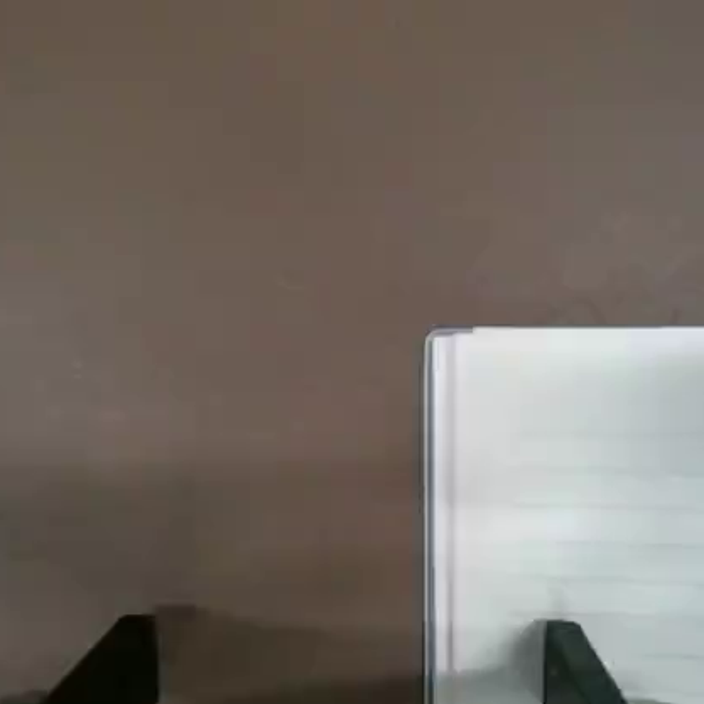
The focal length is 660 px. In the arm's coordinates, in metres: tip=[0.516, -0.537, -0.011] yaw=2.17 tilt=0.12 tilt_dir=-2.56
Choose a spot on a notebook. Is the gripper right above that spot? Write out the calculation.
Notebook: at (698, 493)
Going straight down, the gripper lands at: (353, 626)
Gap right in the picture ≈ 0.077 m
Gap up in the picture ≈ 0.033 m
Picture right, in the arm's axes = (cos(yaw), sin(yaw)) = (cos(2.17), sin(2.17)) = (-0.564, 0.826)
Picture up, in the arm's axes = (-sin(yaw), cos(yaw)) = (-0.826, -0.564)
Move = gap right × picture right + gap up × picture up = 0.077 × (-0.564, 0.826) + 0.033 × (-0.826, -0.564) = (-0.071, 0.045) m
New position = tip + move = (0.516, -0.537) + (-0.071, 0.045) = (0.445, -0.492) m
Length of the move = √((-0.071)² + 0.045²) = 0.084 m
Lined up (within 0.02 m)? 0.084 ≥ 0.02, so no
